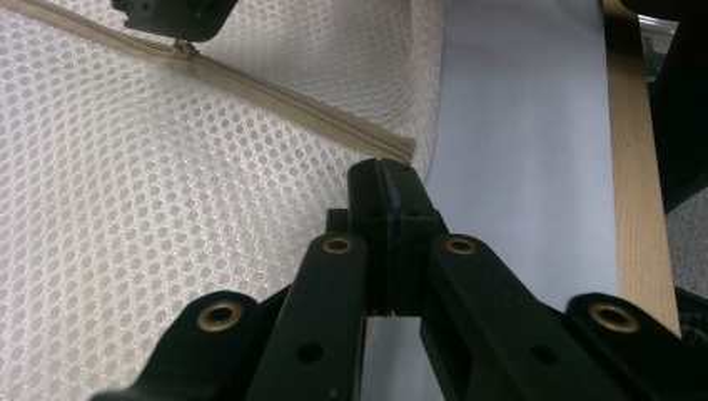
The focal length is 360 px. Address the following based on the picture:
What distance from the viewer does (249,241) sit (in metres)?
0.10

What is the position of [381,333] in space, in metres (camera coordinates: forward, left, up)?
(0.090, -0.007, -0.033)

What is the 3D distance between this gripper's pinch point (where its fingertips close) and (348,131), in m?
0.03

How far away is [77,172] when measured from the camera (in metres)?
0.11

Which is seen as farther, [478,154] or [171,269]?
[478,154]

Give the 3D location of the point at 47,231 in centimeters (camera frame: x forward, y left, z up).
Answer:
(9.7, 8.3, -0.8)

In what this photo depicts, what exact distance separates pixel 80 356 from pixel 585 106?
0.598 feet

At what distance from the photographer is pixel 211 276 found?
96 millimetres

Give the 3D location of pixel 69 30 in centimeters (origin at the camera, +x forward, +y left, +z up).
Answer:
(13.1, 10.4, 6.2)

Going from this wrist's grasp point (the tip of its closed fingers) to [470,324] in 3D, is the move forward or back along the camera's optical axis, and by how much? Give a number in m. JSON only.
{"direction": "back", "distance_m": 0.057}

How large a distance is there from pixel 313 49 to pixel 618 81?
0.14m

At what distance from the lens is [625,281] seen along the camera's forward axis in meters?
0.12

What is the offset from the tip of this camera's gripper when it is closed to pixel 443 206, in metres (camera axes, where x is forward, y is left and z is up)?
(0.005, -0.019, 0.000)

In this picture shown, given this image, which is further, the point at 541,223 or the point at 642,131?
the point at 642,131

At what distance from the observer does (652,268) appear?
124mm

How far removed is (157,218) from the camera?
3.98 inches

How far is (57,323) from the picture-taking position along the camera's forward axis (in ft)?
0.28

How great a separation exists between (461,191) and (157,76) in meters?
0.11

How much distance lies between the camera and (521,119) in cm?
13.7

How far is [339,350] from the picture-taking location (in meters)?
0.05

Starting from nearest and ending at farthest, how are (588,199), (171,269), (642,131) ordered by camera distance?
1. (171,269)
2. (588,199)
3. (642,131)

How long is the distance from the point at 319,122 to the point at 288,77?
0.03 meters

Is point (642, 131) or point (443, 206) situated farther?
point (642, 131)

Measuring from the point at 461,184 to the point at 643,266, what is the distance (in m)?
0.07

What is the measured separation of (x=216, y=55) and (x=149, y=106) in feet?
0.10

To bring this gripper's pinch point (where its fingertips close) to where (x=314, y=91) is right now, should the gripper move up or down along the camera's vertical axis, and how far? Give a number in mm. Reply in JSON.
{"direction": "up", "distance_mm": 41}

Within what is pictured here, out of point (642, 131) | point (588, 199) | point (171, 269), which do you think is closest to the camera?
point (171, 269)
